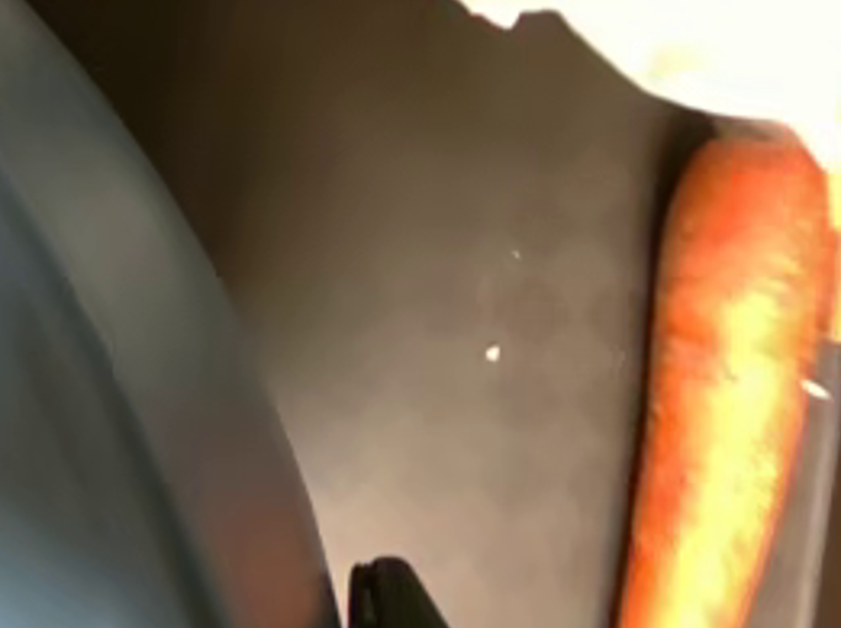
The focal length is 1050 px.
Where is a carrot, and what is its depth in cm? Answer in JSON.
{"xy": [745, 275], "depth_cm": 18.1}
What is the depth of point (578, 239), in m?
0.20
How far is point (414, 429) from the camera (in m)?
0.21
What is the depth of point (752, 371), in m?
0.18
